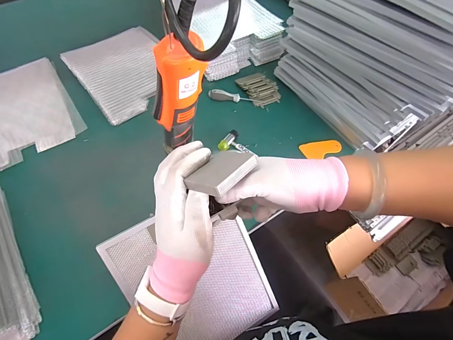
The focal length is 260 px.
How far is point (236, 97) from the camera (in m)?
0.72
